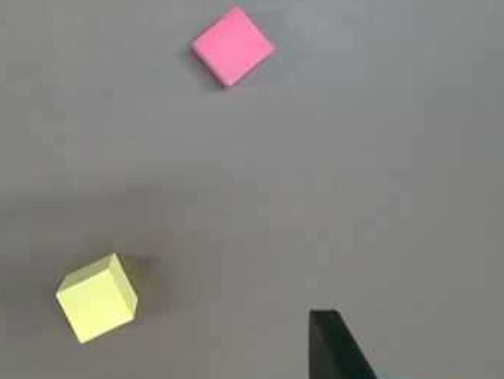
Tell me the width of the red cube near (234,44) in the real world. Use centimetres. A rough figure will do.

Approx. 6 cm

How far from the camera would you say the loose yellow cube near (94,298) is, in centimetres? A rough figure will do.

Approx. 60 cm

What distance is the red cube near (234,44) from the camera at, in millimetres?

Approx. 590 mm

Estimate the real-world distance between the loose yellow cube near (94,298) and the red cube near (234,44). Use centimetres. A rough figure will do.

Approx. 30 cm

